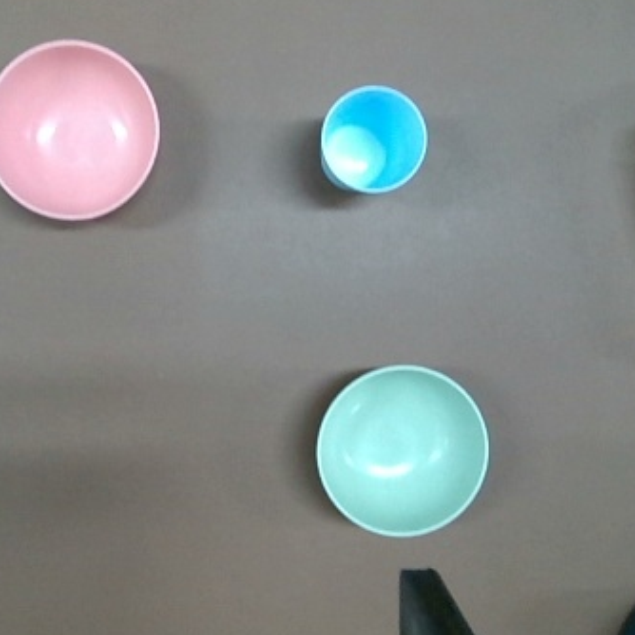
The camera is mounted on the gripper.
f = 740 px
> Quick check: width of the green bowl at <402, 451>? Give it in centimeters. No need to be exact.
Close to 13 cm.
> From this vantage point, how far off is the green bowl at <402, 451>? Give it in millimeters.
612 mm from the camera.
